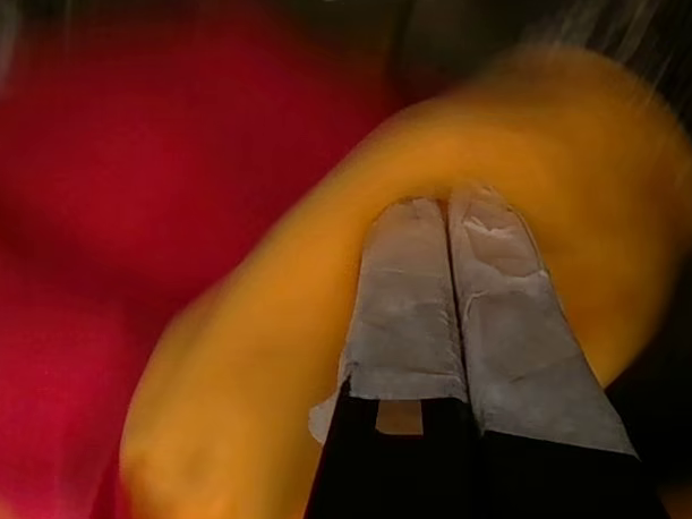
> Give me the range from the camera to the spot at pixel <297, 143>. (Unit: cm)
Its depth is about 18.9cm.
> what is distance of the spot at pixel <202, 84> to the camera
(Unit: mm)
192mm, roughly.
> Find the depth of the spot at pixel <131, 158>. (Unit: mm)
Looks like 190mm.
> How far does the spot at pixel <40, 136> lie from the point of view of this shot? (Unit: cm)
That's 19.5cm.
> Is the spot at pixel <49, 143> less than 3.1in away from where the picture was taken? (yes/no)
No
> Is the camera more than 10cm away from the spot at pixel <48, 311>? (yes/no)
Yes
